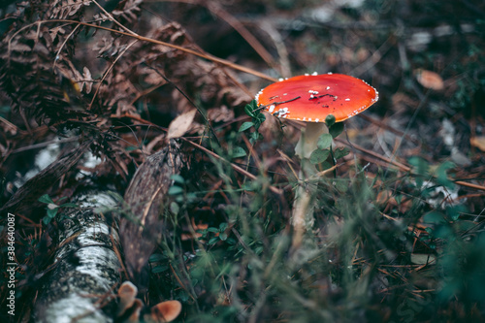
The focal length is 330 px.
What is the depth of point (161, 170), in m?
0.279
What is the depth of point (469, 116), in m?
0.472
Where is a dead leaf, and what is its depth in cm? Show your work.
Location: (180, 124)
Edge pixels: (167, 138), (196, 110)
Apparent span = sqrt((196 - 167)^2 + (138 - 110)^2) = 40 px
Real span: about 4.1 cm
Depth = focal length * real span / apparent span = 330 * 4.1 / 40 = 33.8 cm
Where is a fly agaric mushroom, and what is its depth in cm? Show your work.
Location: (314, 112)
Edge pixels: (293, 243), (324, 75)
Apparent span = sqrt((324 - 293)^2 + (243 - 75)^2) = 171 px
Real span: about 16.1 cm
Depth = focal length * real span / apparent span = 330 * 16.1 / 171 = 31.1 cm
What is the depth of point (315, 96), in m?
0.304
